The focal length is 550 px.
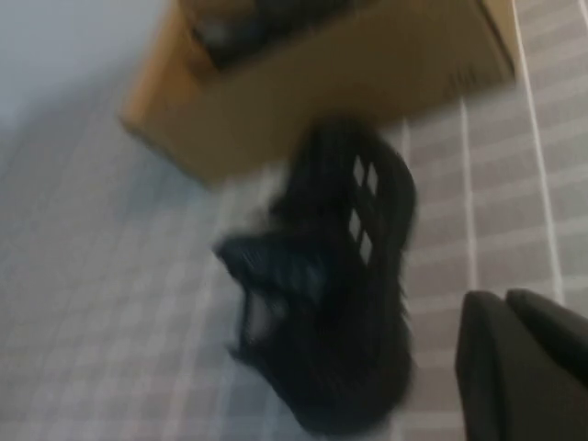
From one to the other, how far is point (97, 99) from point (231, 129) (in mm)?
542

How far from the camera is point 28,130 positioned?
1075 mm

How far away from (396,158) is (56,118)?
0.794m

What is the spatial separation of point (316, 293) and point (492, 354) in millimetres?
258

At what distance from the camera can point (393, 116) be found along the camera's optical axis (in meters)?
0.455

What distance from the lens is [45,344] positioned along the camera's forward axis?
61.3cm

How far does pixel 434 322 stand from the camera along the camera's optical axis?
0.352 metres

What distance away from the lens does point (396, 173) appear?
41.0cm

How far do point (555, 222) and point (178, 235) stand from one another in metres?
0.362

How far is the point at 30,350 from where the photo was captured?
0.625 metres

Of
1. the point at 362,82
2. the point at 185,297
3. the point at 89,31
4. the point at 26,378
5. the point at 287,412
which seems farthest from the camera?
the point at 89,31

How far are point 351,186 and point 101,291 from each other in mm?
330

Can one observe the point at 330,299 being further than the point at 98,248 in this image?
No

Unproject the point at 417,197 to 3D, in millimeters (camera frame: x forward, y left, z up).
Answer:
(413, -98, 22)

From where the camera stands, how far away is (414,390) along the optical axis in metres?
0.337

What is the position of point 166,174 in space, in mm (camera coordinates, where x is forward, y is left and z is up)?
(660, 142, 63)

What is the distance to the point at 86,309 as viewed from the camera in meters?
0.602

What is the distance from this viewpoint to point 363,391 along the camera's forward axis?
0.322m

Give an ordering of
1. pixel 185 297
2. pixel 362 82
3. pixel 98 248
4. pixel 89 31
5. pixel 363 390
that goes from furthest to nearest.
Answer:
pixel 89 31 → pixel 98 248 → pixel 185 297 → pixel 362 82 → pixel 363 390

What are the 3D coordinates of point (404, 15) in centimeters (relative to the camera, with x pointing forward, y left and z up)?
(37.0, -7.9, 14.1)

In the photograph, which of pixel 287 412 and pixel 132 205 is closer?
pixel 287 412

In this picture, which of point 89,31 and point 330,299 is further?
point 89,31

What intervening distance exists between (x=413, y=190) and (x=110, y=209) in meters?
0.425
